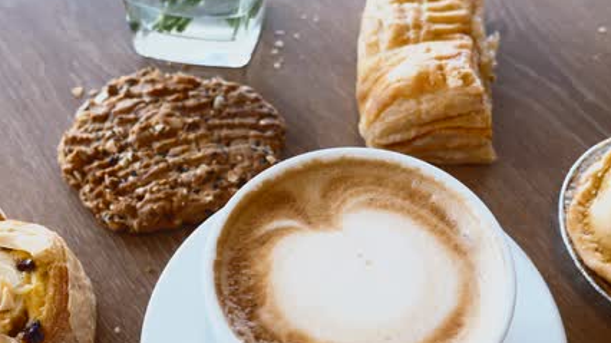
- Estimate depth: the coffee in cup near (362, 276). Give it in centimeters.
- 36.8cm
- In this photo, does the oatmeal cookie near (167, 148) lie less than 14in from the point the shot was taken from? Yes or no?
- No
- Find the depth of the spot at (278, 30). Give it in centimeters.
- 53.4cm
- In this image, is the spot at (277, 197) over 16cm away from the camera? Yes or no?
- Yes
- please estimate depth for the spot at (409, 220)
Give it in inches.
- 15.1in
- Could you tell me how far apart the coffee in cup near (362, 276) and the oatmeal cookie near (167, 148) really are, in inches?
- 5.4in
